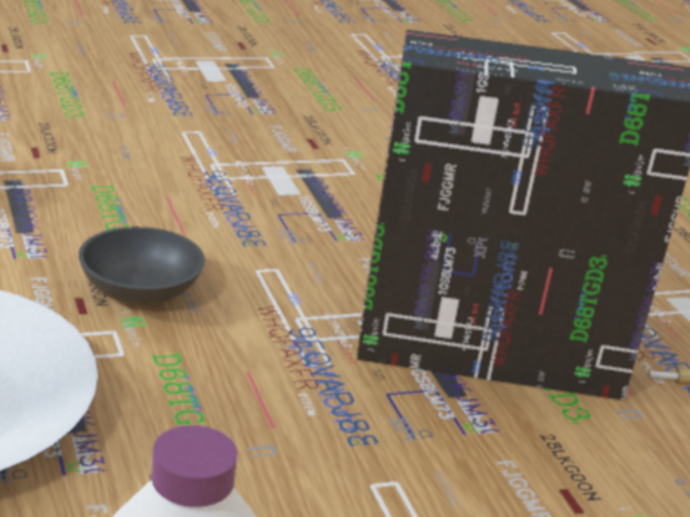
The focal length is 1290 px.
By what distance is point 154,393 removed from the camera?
71.6 centimetres

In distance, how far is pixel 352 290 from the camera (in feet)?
2.77

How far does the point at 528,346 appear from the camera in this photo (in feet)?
2.49

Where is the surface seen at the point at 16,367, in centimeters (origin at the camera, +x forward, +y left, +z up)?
(71.0, 18.3, -6.1)

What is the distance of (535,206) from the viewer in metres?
0.71

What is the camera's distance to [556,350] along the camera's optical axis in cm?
75.8

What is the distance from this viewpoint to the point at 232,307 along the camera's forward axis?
0.81 metres

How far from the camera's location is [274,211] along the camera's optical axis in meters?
0.93

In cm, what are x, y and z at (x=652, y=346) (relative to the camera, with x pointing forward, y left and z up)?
(83.0, -19.3, -5.5)

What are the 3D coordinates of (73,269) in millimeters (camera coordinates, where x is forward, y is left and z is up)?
(822, 175, -7)

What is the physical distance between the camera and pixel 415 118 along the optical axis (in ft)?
2.28

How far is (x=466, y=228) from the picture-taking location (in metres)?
0.72

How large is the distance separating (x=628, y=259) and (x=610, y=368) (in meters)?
0.07
